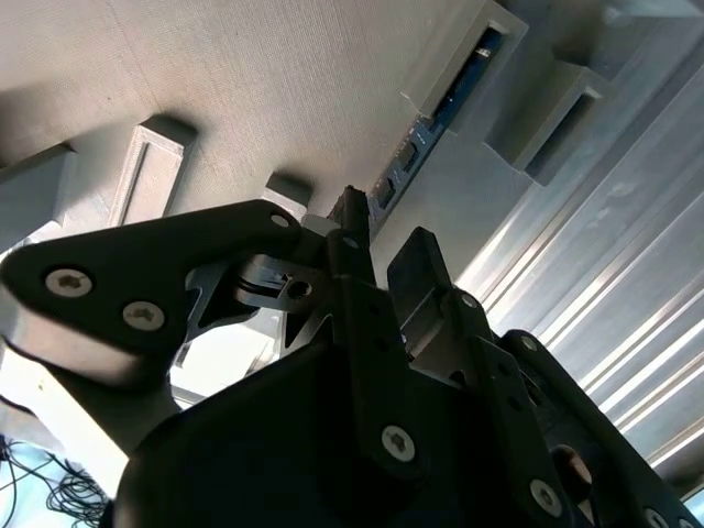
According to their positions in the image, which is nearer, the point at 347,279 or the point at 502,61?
the point at 347,279

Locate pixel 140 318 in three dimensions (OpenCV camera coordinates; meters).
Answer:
(-0.035, 0.010, 0.071)

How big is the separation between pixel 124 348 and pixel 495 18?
122mm

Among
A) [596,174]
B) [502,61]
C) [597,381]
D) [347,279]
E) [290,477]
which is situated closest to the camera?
[290,477]

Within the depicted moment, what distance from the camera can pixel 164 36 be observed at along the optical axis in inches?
5.61

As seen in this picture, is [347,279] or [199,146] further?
[199,146]

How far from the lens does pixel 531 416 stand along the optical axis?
3.38 inches

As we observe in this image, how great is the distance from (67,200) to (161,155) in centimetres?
5.2

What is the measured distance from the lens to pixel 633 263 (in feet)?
0.633

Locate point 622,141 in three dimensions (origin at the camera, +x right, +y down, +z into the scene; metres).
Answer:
(0.104, -0.046, 0.165)

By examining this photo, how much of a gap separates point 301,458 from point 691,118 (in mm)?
185

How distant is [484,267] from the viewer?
0.194 m

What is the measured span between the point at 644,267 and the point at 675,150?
0.177 feet

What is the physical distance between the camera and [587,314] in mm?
207

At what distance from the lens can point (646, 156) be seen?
0.551 feet

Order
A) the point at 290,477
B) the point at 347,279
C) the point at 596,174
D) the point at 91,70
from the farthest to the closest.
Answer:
the point at 596,174 > the point at 91,70 > the point at 347,279 > the point at 290,477

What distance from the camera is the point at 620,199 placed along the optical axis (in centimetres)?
17.7

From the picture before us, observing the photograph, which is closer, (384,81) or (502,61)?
(502,61)

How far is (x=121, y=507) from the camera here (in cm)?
5.1

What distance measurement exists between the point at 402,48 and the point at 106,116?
108 millimetres

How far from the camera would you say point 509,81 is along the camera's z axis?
15.0 centimetres

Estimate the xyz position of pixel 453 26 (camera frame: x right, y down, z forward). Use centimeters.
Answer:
(3.2, -7.3, 13.6)

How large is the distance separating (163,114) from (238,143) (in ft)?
0.091
